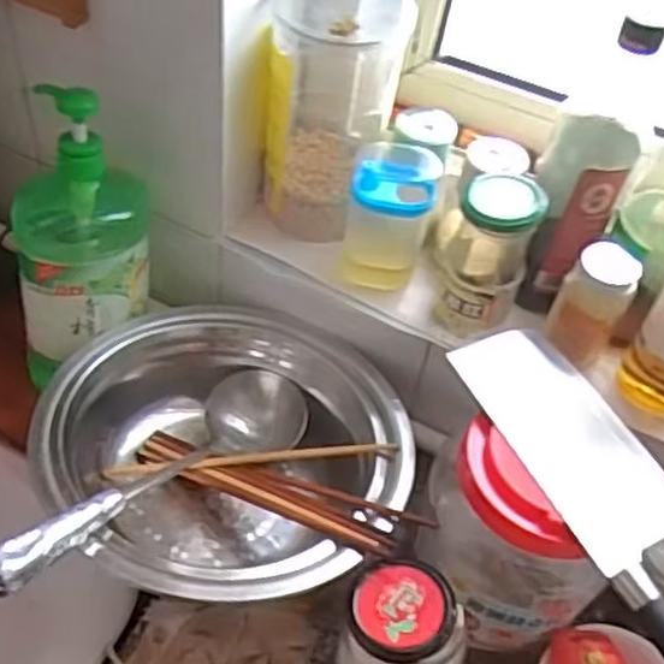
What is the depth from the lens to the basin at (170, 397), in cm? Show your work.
Opposite edges: (28, 453), (415, 453)
Actual size across the view: about 30.0 cm
Apparent size = 415 - 28 = 387 px
Focal length: about 830 px
Depth = focal length * actual size / apparent size = 830 * 30.0 / 387 = 64.3 cm
